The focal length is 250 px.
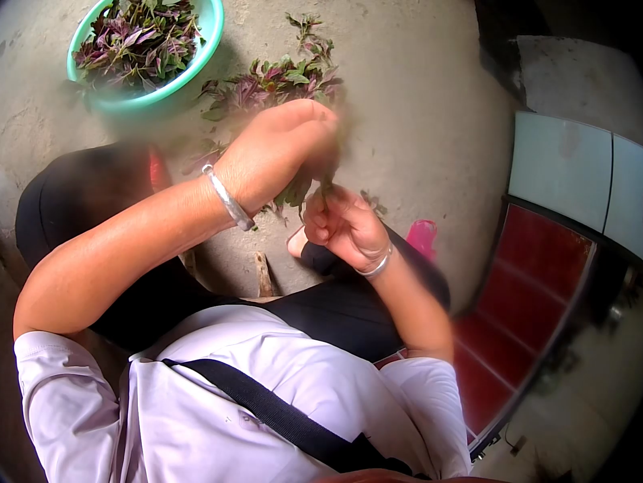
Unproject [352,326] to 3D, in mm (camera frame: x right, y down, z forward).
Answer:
(58, 152, 424)

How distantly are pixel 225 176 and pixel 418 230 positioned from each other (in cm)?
86.8

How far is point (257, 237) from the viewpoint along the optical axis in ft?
2.181

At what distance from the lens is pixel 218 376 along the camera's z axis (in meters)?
0.170

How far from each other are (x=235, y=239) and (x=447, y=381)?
0.583 meters

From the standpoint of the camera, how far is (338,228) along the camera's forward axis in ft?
1.012

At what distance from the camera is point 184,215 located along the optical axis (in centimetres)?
14.0

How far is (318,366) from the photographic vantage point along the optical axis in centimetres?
21.0

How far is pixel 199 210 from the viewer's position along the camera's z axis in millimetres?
144

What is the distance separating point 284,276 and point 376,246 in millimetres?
513

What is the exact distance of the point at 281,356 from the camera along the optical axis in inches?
8.59

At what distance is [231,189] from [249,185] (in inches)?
0.46

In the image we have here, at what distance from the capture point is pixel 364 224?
0.264 metres

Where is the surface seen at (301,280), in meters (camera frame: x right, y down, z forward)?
(-0.064, 0.122, 0.778)

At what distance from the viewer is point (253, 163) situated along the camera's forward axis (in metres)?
0.147

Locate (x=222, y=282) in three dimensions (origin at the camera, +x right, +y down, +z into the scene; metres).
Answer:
(-0.287, 0.122, 0.673)

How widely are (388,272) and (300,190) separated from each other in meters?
0.174

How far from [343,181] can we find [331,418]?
0.655 meters
